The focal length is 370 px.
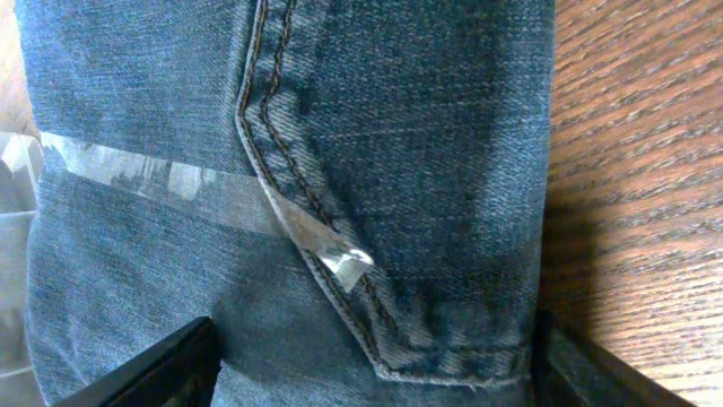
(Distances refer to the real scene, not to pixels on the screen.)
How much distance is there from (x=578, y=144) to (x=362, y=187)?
5.3cm

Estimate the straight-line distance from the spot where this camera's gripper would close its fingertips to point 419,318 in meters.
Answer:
0.020

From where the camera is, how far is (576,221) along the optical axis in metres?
0.088

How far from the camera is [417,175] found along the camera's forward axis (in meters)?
0.081

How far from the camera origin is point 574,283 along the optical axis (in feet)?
0.293

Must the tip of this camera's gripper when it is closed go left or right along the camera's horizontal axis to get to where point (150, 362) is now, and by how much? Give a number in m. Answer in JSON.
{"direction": "left", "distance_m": 0.039}

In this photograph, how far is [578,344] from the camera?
2.81 inches

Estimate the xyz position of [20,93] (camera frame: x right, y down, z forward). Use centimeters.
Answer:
(-25.3, -8.2, 27.2)

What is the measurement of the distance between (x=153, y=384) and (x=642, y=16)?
0.401ft

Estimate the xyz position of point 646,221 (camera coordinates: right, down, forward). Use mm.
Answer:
(65, 4, 81)

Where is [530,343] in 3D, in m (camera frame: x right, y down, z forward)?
(0.039, 0.032, 0.082)

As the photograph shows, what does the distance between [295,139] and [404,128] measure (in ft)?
0.087

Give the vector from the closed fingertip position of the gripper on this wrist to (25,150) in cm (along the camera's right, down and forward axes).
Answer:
(-23.8, -7.1, 16.5)

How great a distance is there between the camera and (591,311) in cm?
8.8

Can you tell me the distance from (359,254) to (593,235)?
56 millimetres

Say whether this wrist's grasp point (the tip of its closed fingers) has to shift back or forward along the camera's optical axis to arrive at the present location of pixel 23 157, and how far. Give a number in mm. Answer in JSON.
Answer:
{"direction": "forward", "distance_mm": 165}

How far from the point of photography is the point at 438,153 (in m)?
0.080

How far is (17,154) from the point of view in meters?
0.262

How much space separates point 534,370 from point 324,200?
0.200 feet

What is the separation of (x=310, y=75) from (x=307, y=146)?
1.7cm

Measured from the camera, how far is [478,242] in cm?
7.9

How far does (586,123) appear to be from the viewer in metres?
0.087
